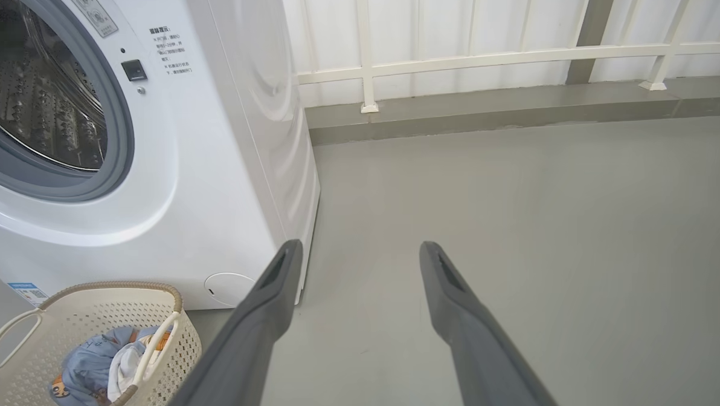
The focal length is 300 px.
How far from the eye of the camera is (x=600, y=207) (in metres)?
0.707

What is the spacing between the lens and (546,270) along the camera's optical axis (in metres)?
0.587

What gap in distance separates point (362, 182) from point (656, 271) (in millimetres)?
684

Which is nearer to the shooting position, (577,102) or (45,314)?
(45,314)

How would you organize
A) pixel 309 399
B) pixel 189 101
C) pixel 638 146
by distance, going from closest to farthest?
pixel 189 101, pixel 309 399, pixel 638 146

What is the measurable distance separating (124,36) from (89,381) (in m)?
0.499

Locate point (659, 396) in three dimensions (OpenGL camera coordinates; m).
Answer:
(0.411, -0.265, -0.394)

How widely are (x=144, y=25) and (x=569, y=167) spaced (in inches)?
39.07

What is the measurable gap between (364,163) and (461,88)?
0.577 m

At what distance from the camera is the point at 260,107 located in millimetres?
442

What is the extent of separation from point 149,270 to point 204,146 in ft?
0.957

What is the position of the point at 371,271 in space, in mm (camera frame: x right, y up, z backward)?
(25, -145, -636)

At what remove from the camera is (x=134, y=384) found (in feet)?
1.161

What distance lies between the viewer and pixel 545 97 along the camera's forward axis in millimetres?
1109

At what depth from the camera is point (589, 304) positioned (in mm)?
519

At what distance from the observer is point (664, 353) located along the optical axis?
0.437 metres

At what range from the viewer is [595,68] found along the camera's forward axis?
3.728 ft

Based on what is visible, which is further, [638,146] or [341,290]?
[638,146]

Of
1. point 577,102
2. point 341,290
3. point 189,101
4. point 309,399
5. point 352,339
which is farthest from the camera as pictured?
point 577,102

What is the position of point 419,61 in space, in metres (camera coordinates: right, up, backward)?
(0.215, 0.511, -1.076)

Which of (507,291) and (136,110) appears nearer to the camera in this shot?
(136,110)

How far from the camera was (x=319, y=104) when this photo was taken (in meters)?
1.236

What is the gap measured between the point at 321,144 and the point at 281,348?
2.616ft
